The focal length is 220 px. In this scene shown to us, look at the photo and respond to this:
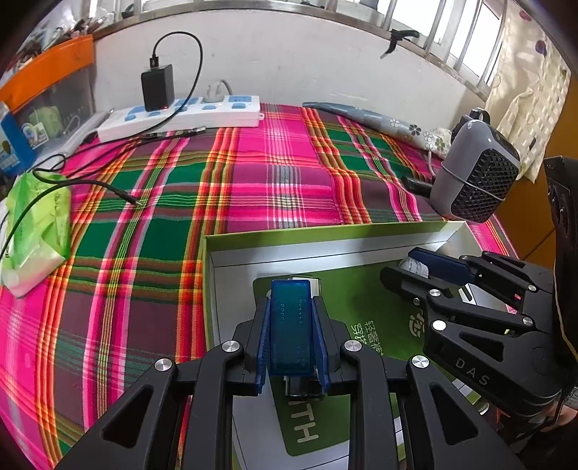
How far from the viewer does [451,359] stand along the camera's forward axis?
6.6 centimetres

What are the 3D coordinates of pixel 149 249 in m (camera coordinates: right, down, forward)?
(-0.104, 0.003, 0.144)

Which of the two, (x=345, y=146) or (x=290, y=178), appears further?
(x=345, y=146)

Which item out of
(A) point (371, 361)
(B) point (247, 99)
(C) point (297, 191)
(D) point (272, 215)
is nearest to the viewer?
(A) point (371, 361)

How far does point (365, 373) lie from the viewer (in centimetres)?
6.3

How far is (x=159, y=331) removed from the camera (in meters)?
0.115

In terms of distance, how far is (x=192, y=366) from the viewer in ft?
0.229

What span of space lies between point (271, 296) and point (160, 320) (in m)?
0.075

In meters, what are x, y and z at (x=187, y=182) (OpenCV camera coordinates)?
(-0.094, -0.059, 0.188)

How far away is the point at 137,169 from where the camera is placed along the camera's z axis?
19.6cm

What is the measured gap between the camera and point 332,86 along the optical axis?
1.374 ft

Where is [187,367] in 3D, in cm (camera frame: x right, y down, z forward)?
(-3.8, 4.6, 6.9)

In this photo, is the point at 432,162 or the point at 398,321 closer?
the point at 398,321

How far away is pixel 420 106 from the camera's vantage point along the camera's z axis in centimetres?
46.0

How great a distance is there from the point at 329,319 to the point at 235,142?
0.227 m

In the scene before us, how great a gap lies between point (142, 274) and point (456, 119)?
2.829 feet

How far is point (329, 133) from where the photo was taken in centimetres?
29.6

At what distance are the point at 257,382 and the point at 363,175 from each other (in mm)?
225

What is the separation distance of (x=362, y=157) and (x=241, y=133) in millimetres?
163

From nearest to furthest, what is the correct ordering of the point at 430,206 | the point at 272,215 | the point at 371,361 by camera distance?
1. the point at 371,361
2. the point at 272,215
3. the point at 430,206

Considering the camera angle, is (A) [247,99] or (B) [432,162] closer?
(A) [247,99]

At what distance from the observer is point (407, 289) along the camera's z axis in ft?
0.400
